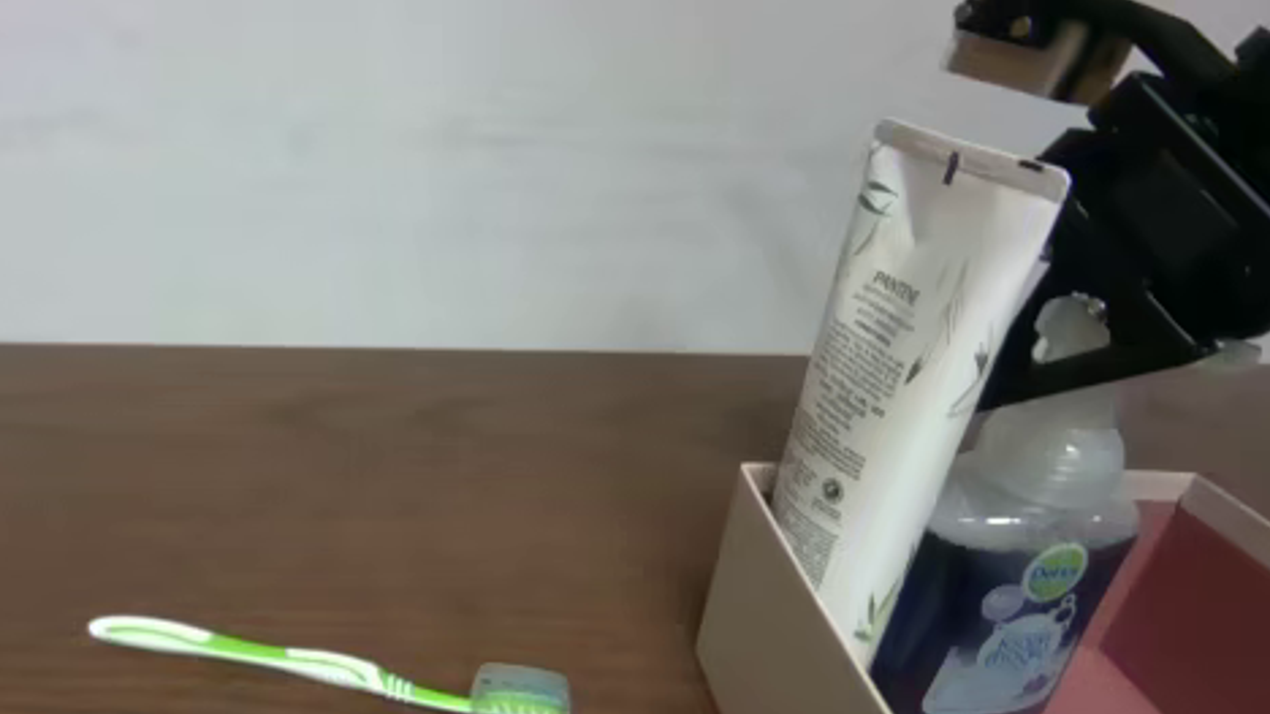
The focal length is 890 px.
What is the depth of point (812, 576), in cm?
28.5
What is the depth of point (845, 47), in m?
0.543
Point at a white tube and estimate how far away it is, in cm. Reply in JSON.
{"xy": [956, 202], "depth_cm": 23.6}
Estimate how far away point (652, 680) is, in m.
0.355
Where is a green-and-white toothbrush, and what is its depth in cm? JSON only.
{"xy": [516, 704], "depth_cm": 31.9}
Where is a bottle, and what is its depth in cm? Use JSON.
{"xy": [1029, 536], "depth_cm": 28.3}
